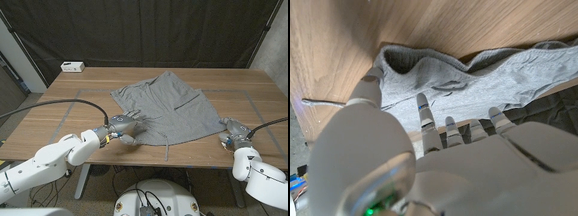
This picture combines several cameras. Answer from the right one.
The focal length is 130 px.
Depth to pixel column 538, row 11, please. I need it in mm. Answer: 154 mm
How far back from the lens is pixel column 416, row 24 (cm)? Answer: 12.4 cm
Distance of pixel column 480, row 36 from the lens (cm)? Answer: 16.2 cm
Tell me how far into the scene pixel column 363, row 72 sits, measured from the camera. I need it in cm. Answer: 15.9 cm
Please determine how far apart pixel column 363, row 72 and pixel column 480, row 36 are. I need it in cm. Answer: 14.4 cm
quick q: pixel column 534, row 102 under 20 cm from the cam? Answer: No
